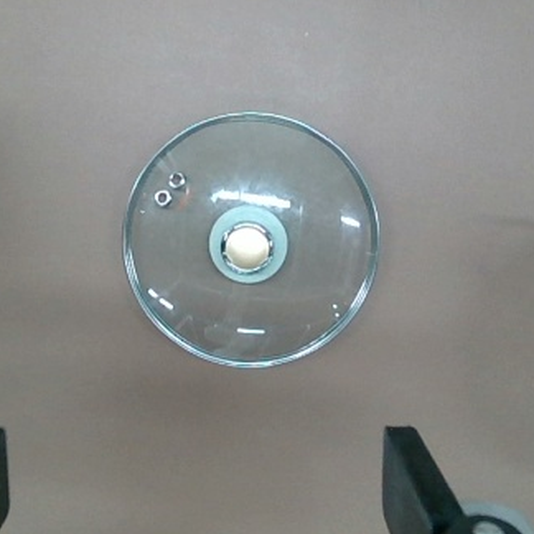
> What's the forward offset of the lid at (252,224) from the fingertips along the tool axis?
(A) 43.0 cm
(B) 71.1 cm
A
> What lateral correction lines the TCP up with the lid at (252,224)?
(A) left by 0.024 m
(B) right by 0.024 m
B
